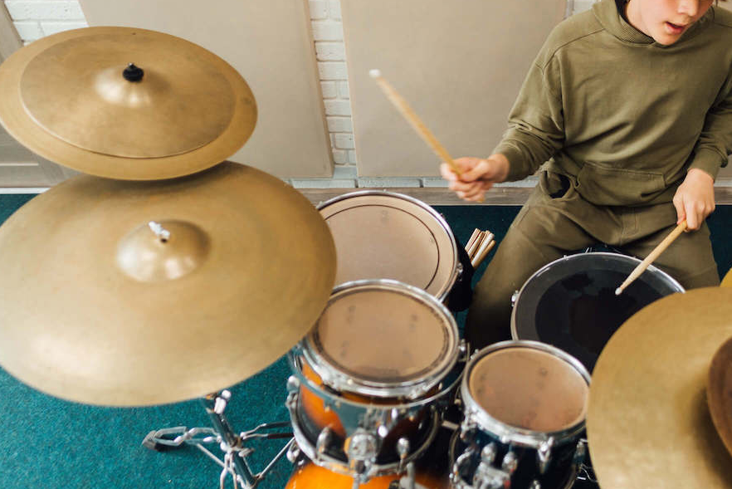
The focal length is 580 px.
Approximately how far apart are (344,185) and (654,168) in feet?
3.97

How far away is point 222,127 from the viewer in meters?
1.07

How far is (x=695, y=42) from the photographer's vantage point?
4.33ft

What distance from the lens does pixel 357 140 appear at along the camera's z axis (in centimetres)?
216

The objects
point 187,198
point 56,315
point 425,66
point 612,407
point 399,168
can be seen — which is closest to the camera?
point 612,407

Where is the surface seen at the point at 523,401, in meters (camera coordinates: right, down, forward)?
(0.27, 0.27, 1.05)

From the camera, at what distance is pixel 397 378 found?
0.99 m

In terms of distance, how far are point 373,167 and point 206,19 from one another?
81 cm

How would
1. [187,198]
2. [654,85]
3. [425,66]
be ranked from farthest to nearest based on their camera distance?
[425,66]
[654,85]
[187,198]

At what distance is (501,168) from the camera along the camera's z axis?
1.30m

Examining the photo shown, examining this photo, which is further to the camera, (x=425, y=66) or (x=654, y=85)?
(x=425, y=66)

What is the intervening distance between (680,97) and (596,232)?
37 cm

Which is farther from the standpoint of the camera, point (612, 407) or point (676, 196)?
point (676, 196)

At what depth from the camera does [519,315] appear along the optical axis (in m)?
1.23

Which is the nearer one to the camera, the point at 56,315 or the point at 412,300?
the point at 56,315

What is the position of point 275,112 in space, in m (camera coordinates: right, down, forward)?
(-0.33, -0.48, 2.09)

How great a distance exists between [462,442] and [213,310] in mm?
523

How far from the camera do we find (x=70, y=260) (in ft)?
3.09

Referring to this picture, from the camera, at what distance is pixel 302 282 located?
946 millimetres

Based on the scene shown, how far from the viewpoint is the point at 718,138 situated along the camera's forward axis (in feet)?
4.84

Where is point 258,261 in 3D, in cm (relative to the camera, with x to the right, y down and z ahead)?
(-18, 3, 95)

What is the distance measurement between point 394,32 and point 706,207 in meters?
1.02

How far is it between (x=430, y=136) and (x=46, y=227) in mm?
687
